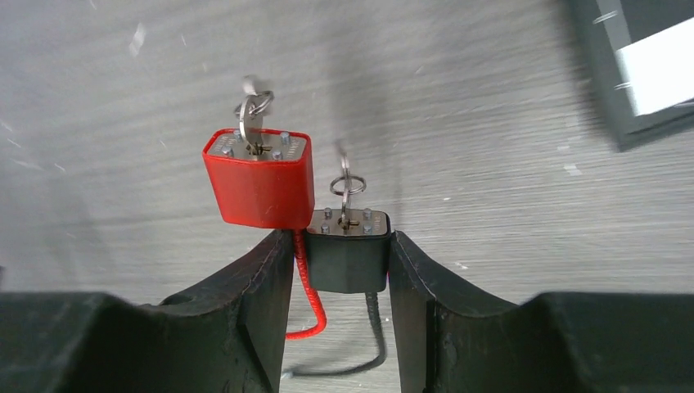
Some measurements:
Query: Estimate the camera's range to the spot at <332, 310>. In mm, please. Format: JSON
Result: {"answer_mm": 296}
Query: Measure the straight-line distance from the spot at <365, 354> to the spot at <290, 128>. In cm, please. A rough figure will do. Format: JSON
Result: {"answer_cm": 20}
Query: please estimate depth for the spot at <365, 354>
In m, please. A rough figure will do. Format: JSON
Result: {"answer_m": 0.30}
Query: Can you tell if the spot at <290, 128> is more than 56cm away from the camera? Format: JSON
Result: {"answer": false}
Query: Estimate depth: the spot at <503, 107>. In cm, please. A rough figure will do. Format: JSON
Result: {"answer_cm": 21}
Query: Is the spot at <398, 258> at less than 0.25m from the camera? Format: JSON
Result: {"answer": true}
